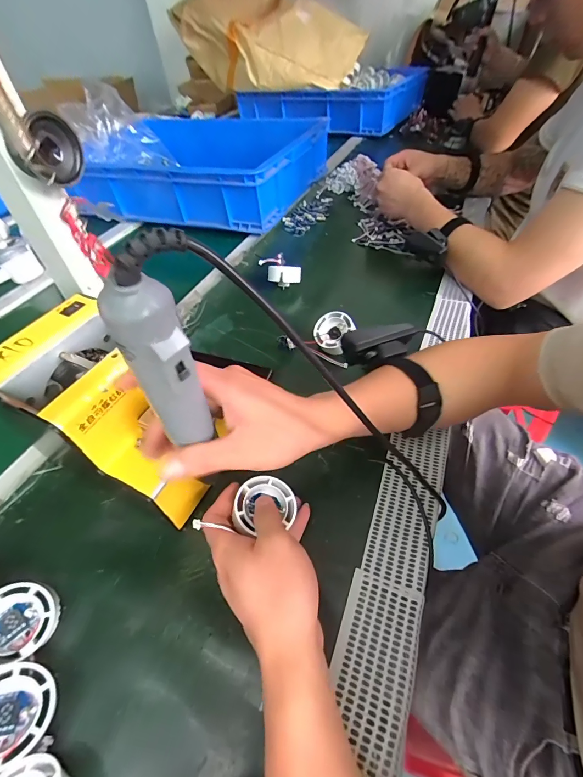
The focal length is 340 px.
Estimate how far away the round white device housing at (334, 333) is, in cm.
46.7
